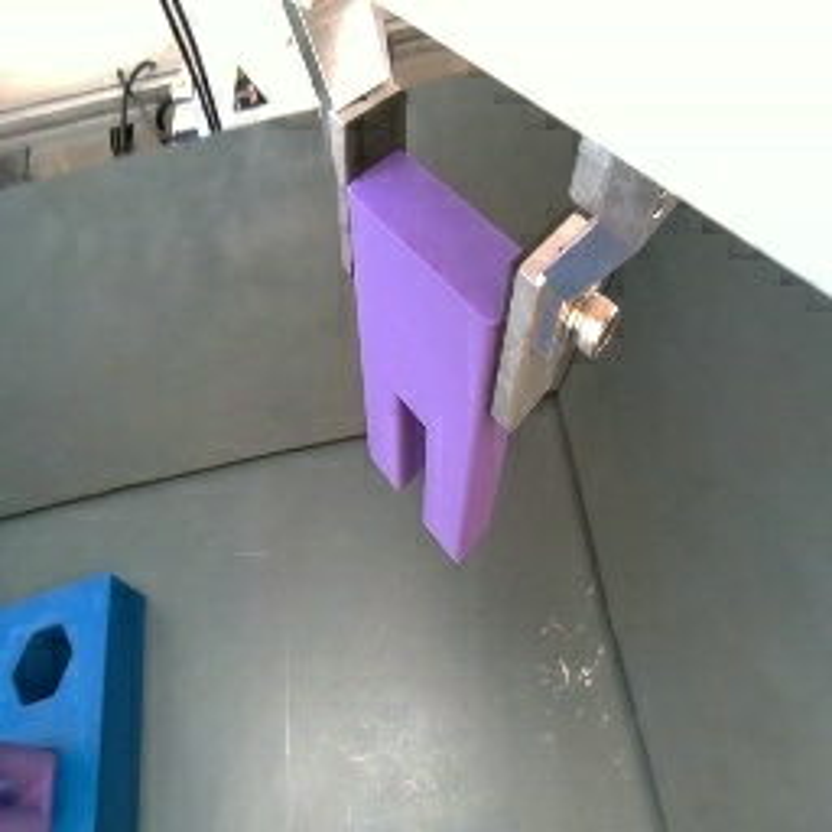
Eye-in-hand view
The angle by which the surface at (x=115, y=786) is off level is 89°.
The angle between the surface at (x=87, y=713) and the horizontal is 1°.
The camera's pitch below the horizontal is 58°.
